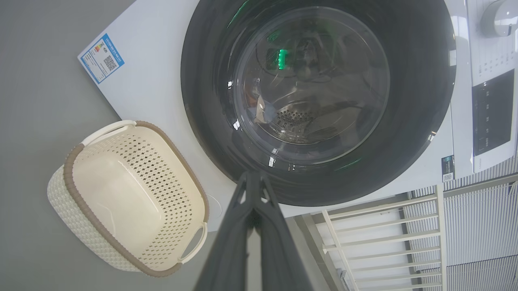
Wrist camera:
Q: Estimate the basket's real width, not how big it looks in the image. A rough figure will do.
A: The width across the basket works out to 29 cm.
